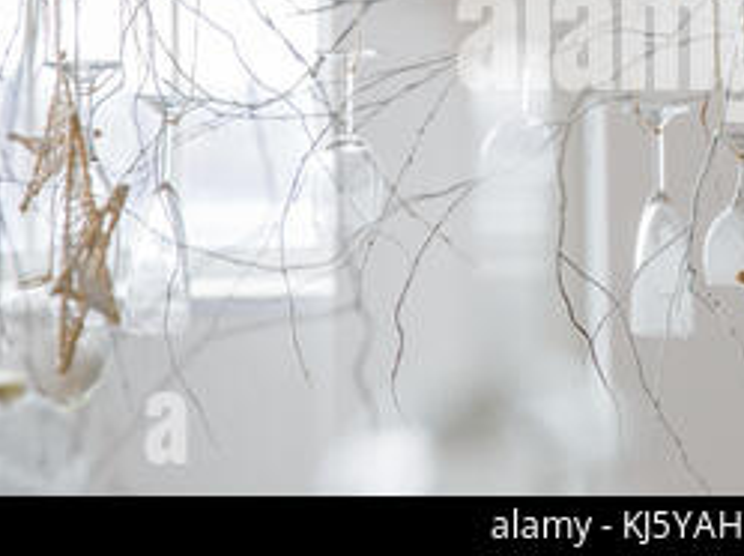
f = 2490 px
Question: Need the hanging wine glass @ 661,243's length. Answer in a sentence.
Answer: End to end, the hanging wine glass @ 661,243 spans about 22 cm.

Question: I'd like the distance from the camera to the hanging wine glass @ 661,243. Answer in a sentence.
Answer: From the lens, the hanging wine glass @ 661,243 is about 229 cm away.

